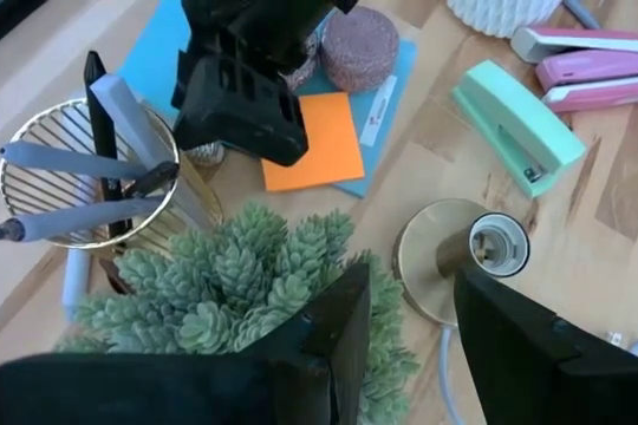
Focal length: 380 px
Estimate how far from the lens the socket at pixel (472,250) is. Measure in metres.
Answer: ~0.231 metres
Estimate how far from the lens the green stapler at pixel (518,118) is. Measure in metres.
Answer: ~0.295 metres
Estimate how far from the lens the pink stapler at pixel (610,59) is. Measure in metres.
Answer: ~0.346 metres
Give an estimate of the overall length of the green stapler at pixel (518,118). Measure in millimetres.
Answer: ~111 millimetres
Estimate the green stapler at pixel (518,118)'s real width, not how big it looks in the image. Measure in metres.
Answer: ~0.051 metres
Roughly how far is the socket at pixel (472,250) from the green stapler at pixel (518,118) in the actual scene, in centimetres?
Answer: ~12.7 centimetres
